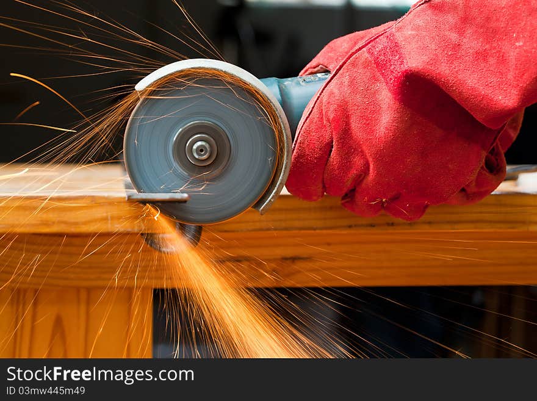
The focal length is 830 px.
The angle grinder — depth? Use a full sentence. Along the camera's viewing axis, the angle grinder is 61.3 cm out.
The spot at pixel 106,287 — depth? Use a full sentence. Along the camera's viewing axis, the spot at pixel 106,287 is 70.5 cm out.
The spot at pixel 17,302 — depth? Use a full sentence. Along the camera's viewing axis, the spot at pixel 17,302 is 71.0 cm out.
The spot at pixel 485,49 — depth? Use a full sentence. Along the camera's viewing axis, the spot at pixel 485,49 is 58.8 cm out.
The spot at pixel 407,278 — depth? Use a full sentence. Along the camera's viewing axis, the spot at pixel 407,278 is 75.1 cm out.
